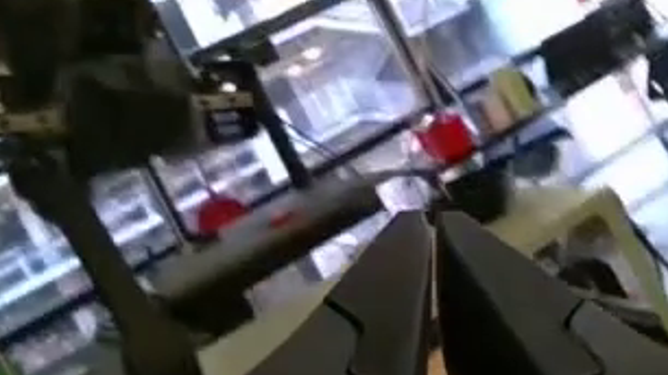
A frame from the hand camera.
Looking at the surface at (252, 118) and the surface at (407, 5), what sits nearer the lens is the surface at (252, 118).
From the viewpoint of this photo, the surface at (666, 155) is 3.9m away.
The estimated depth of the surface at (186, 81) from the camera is 0.5m.
